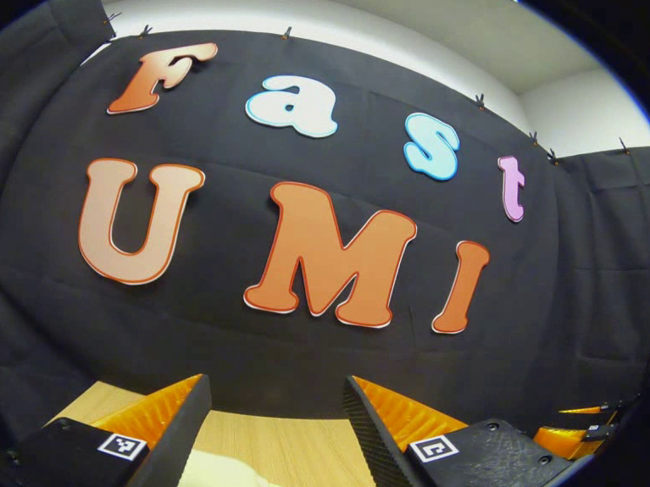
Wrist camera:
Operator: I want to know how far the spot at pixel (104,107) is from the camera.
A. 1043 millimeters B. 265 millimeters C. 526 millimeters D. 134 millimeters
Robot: C
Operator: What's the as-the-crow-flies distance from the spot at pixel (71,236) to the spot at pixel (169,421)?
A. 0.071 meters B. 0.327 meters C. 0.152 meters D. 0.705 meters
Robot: D
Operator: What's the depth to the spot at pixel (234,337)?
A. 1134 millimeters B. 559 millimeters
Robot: B
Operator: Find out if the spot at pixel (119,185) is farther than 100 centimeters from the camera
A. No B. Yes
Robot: A
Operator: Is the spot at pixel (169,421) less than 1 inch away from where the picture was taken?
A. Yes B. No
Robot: B
